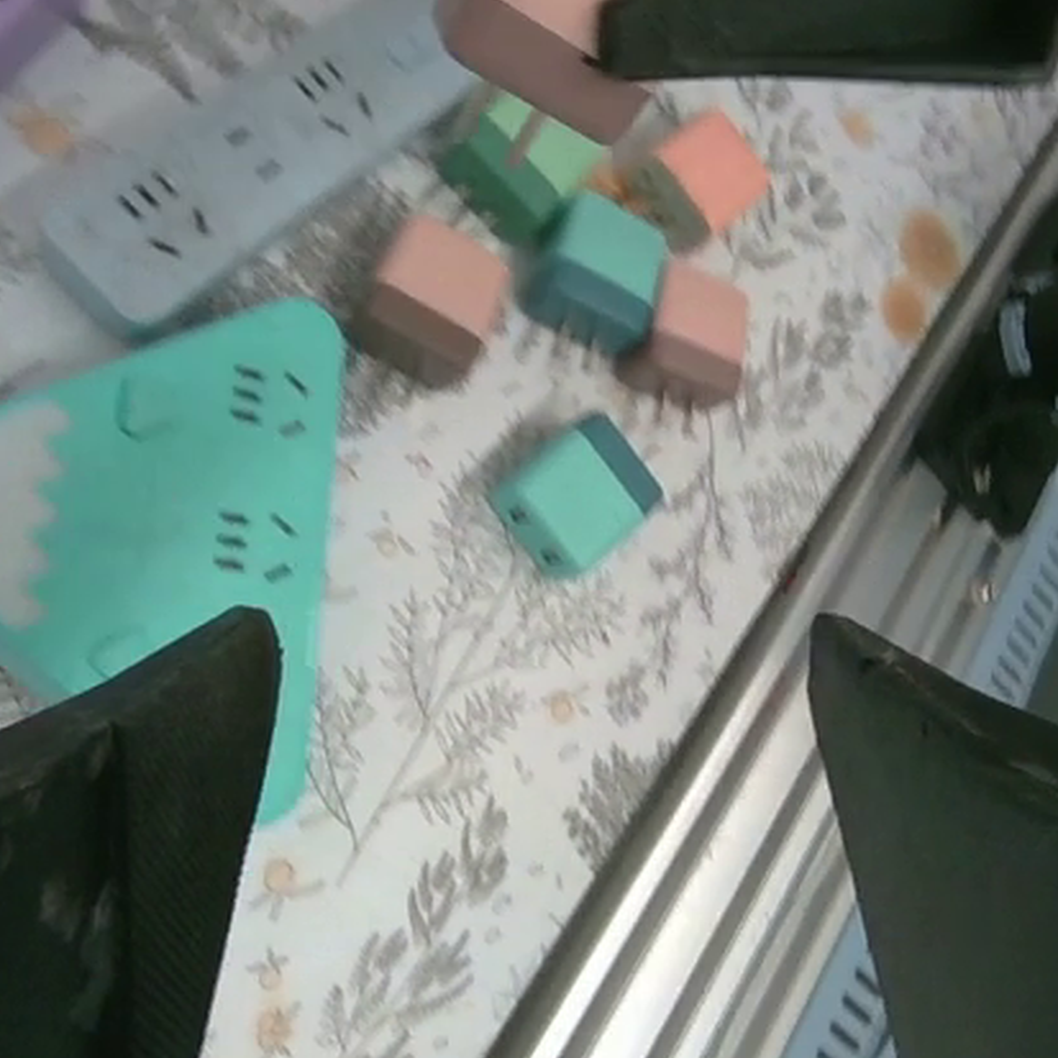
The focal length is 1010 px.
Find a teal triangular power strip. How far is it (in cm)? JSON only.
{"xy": [83, 521], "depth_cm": 25.0}
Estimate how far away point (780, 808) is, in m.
0.382
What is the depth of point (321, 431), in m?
0.294
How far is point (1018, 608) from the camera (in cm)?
46.0
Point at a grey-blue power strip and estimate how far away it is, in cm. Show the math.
Location: (162, 221)
Endpoints: (224, 88), (315, 206)
Span in the image = sqrt((315 - 224)**2 + (206 - 88)**2) = 149 px
True span ~ 4.4 cm
Depth = focal length * true span / span in the image = 1010 * 4.4 / 149 = 29.8 cm
